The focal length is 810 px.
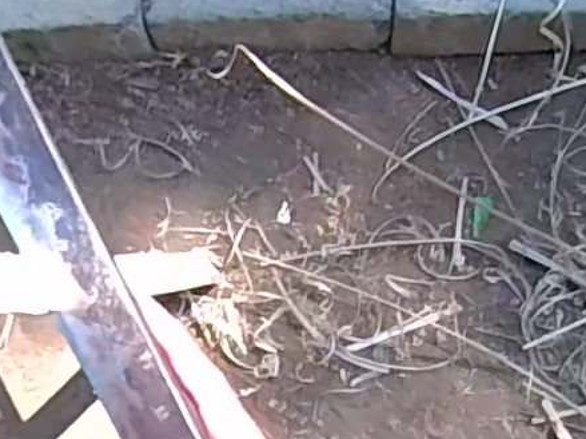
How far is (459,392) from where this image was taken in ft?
2.217

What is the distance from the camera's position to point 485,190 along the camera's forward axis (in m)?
0.732

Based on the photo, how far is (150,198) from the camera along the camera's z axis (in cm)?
73.7

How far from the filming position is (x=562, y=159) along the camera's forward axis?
73.2 centimetres

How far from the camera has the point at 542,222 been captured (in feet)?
2.360

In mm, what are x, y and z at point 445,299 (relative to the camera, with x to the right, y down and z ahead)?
(134, 72, 700)

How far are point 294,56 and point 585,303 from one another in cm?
33.7

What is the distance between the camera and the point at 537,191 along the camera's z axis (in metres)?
0.726

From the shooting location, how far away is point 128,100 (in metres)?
0.755

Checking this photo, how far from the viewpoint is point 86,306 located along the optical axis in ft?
1.126

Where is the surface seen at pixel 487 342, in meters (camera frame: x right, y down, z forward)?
(0.170, 0.108, 0.688)

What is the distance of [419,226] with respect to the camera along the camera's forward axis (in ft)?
2.362

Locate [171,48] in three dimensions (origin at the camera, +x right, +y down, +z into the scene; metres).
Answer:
(-0.104, -0.146, 0.752)
